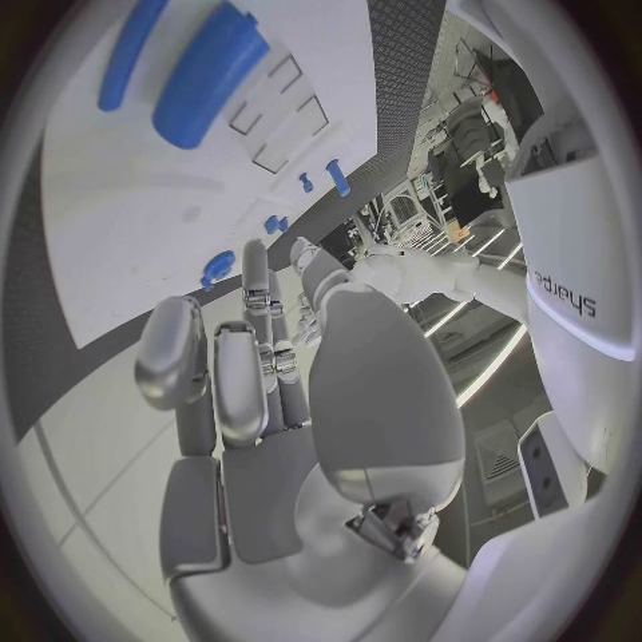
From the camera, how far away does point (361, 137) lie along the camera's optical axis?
0.20 meters

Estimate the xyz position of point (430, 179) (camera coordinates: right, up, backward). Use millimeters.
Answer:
(1750, 1713, -2093)

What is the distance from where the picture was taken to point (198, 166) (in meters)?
0.11

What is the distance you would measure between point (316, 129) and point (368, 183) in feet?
1.18

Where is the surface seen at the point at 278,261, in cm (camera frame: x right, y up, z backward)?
(-12.5, 16.3, -60.5)

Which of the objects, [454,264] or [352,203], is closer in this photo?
[454,264]

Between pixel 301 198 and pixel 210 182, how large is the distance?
177 millimetres

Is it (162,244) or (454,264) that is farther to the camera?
(454,264)

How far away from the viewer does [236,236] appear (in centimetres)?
25.3

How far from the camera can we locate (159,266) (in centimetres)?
17.0

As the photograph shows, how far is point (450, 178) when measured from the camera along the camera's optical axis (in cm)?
175.0

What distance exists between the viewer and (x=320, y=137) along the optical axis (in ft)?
0.53

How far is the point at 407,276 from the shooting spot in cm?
36.3

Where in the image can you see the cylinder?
(207,74)

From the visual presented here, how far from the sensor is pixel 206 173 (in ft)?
0.39

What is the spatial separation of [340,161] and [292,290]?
962mm

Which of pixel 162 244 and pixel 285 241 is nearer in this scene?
pixel 162 244

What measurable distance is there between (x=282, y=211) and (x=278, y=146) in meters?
0.16
